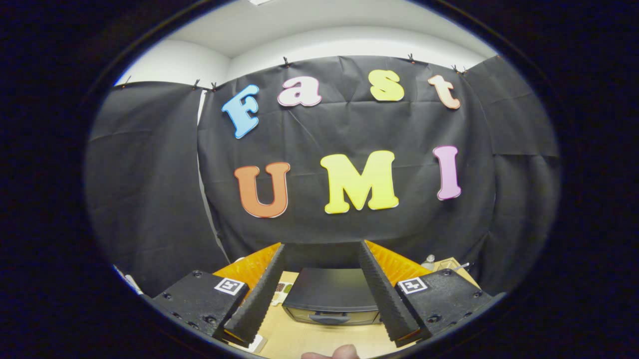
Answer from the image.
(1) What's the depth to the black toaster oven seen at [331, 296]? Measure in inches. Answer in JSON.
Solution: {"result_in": 13.6}
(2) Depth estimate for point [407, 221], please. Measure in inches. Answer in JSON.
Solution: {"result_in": 26.6}
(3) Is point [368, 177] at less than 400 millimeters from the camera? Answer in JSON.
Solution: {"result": false}
